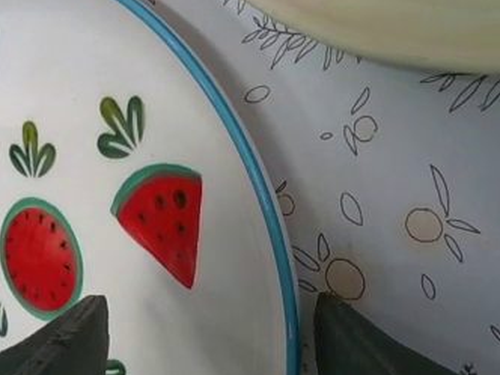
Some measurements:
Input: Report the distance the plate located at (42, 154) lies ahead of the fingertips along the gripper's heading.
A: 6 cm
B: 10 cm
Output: A
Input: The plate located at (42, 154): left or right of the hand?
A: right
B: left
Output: B
